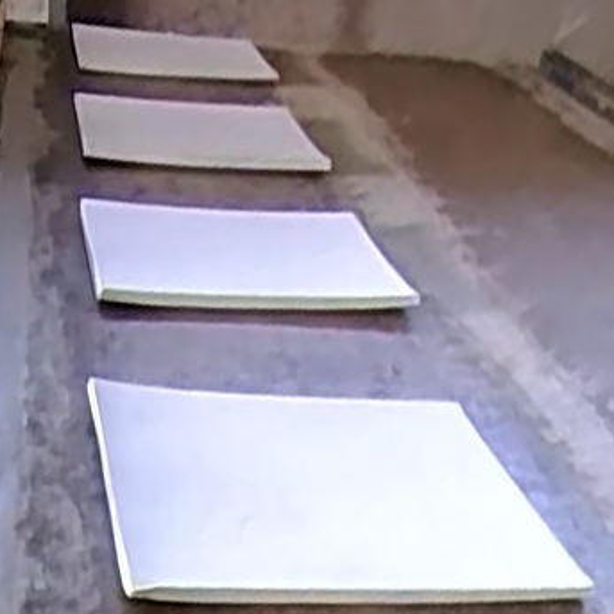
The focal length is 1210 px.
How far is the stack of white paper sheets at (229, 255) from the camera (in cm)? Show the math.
Edge pixels: (88, 263), (406, 280)
Actual size ≈ 28.8 cm
Apparent size = √((406 - 88)² + (280 - 263)²) = 318 px
Depth = focal length · actual size / apparent size = 1210 · 28.8 / 318 = 109.6 cm
